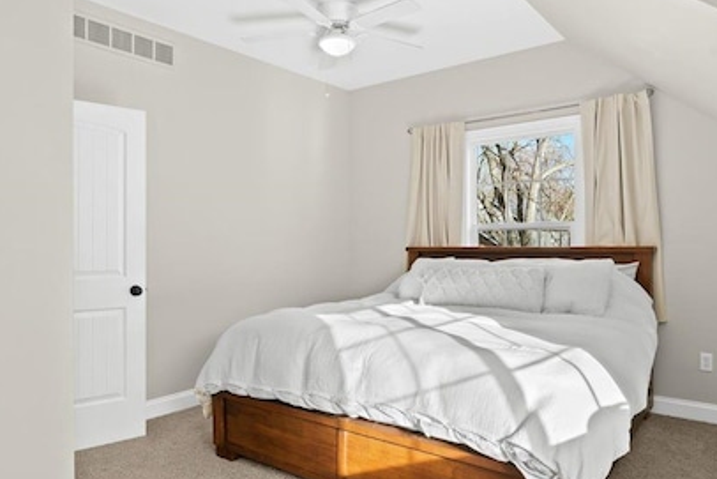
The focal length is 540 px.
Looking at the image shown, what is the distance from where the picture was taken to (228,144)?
4211 mm

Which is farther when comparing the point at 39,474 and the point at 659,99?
the point at 659,99

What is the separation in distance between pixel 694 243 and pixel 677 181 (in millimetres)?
425

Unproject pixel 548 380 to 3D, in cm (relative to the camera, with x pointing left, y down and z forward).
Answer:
(-69, 51, 195)

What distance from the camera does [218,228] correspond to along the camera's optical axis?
13.6ft

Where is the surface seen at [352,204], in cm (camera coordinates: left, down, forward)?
(6, -34, 533)

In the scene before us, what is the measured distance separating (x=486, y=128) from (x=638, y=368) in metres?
2.51

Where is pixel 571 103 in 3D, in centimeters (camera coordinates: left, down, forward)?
(-158, -100, 401)

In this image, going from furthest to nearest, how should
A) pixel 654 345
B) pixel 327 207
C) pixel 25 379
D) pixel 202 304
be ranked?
pixel 327 207 → pixel 202 304 → pixel 654 345 → pixel 25 379

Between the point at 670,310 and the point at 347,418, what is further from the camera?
the point at 670,310

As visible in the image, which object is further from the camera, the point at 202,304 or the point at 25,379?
the point at 202,304

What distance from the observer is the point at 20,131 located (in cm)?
214

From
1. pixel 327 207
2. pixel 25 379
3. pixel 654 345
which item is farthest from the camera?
pixel 327 207

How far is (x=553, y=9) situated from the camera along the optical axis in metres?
3.11

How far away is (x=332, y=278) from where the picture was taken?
5.13 m

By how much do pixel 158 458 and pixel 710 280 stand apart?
355 centimetres

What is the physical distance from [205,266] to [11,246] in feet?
6.45

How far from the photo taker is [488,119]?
4432mm

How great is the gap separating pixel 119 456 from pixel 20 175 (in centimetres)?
170

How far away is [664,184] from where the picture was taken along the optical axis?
3.66m

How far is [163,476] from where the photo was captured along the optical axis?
107 inches

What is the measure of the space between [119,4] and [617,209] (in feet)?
11.8

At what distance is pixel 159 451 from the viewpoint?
3.08 meters
